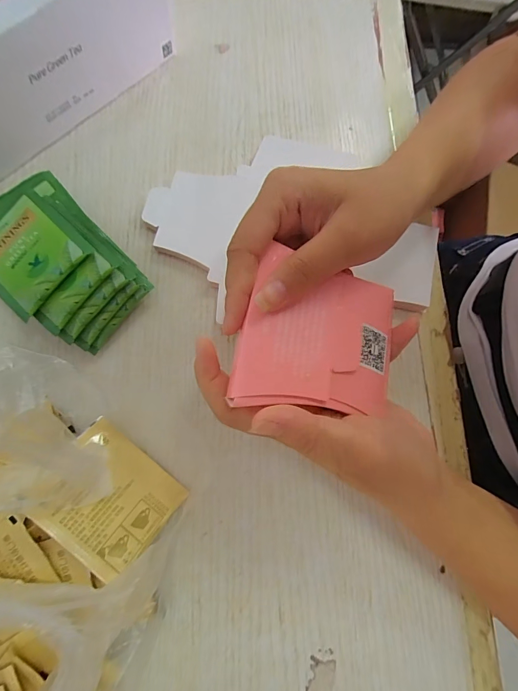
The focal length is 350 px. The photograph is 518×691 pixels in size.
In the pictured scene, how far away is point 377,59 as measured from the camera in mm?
324

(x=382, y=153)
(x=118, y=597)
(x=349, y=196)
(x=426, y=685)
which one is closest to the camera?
(x=118, y=597)

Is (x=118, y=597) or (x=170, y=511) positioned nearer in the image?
(x=118, y=597)

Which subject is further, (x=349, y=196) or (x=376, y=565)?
(x=376, y=565)

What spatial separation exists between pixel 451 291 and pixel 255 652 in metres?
0.339

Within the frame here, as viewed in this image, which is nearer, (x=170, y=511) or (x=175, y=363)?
(x=170, y=511)

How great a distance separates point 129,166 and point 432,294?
26.0cm

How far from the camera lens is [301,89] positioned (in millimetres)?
311

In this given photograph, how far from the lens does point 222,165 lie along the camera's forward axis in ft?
0.953

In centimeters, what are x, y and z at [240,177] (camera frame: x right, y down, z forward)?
(-1.5, -13.0, 27.4)

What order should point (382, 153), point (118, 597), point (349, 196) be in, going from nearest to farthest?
point (118, 597) < point (349, 196) < point (382, 153)

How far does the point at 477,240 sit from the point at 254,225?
13.80 inches

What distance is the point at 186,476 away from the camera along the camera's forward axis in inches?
9.05

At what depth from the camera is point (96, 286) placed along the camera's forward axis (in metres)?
0.223

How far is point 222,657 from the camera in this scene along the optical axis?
207mm

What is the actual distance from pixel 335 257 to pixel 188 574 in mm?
208

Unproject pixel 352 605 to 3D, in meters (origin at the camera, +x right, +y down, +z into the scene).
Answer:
(0.059, 0.164, 0.219)

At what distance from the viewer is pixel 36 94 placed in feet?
0.811

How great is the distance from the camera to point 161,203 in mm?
266

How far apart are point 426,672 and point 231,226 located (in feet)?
1.043

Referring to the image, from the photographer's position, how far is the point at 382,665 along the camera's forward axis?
212 mm

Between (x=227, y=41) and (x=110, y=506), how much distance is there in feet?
1.280

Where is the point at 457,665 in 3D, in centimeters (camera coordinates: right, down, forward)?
(12.2, 19.8, 21.7)
